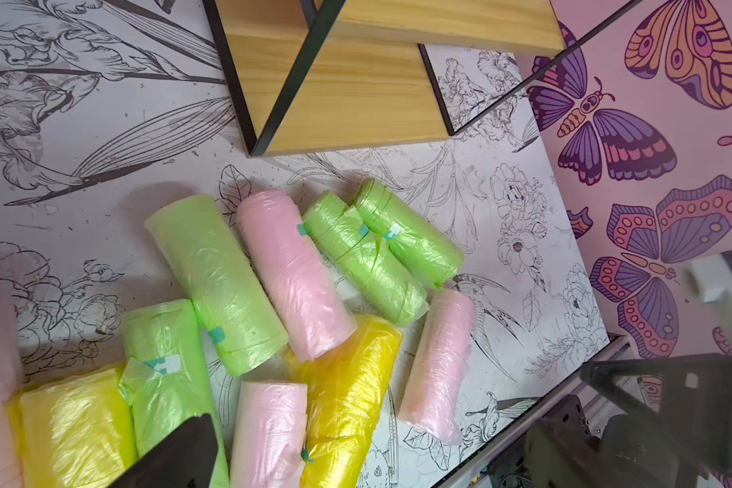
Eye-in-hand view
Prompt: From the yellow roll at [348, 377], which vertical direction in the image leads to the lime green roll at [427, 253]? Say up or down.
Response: Up

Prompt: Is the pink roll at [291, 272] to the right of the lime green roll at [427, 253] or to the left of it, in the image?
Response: Left

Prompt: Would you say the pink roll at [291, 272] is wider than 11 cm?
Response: Nope

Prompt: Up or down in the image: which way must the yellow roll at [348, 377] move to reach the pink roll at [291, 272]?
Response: Up

